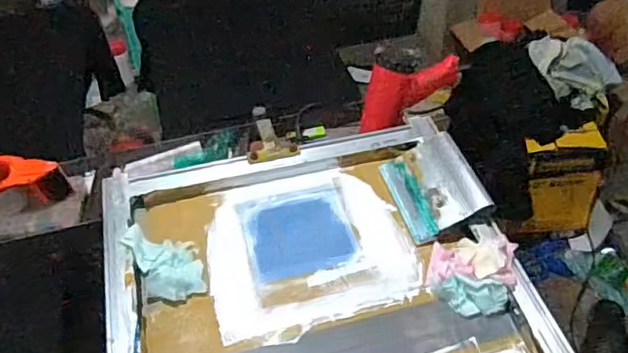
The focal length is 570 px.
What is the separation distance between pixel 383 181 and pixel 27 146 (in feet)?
2.616

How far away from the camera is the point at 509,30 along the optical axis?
102.95 inches

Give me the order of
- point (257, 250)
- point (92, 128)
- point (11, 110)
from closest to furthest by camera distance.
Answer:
point (257, 250), point (11, 110), point (92, 128)

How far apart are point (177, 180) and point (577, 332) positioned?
1.403 m

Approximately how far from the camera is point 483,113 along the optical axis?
1.868 meters

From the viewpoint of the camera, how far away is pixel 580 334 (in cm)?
172.0

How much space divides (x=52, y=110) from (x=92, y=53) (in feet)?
1.010

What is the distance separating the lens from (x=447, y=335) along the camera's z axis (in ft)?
2.410

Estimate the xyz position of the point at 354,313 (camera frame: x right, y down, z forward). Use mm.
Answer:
(53, 178, 741)

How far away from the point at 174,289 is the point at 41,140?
68.7cm

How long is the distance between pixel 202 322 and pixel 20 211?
39.3 centimetres

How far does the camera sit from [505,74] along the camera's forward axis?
1.809 metres

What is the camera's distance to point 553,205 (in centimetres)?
180.2

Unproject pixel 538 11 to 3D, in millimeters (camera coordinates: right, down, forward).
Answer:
(1017, -750, 2583)

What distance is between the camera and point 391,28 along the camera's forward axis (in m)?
2.760

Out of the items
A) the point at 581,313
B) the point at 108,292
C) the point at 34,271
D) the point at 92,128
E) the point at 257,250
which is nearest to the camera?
the point at 108,292

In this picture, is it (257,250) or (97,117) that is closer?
(257,250)

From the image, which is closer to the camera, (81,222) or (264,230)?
(264,230)

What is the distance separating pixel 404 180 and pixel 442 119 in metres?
1.185

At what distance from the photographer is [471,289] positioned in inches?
28.87

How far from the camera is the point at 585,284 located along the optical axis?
6.030 ft

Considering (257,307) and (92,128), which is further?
(92,128)

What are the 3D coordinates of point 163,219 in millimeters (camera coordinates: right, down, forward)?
(-223, 63, 844)
